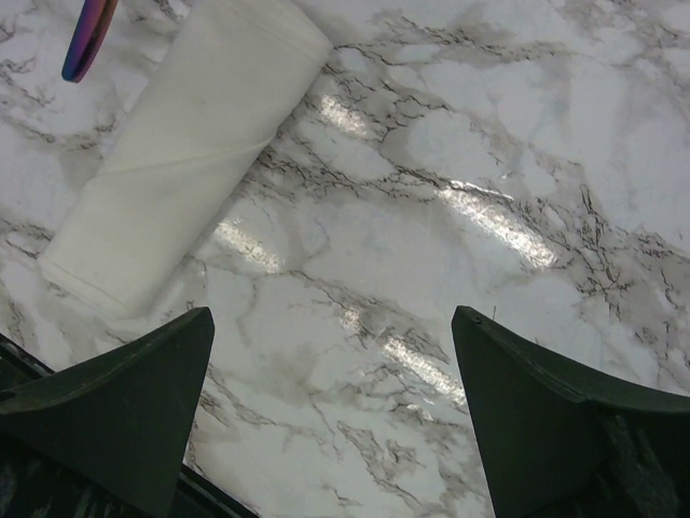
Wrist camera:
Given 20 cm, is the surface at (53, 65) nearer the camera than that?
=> No
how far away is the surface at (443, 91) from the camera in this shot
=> Depth: 28.7 cm.
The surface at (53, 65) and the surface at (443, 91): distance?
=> The distance is about 29.3 cm.
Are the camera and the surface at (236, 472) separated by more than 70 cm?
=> No
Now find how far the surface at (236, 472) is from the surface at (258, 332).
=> roughly 12.5 cm
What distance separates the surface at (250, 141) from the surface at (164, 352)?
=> My estimate is 21.0 cm.
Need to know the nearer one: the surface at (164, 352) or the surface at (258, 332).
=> Going with the surface at (164, 352).
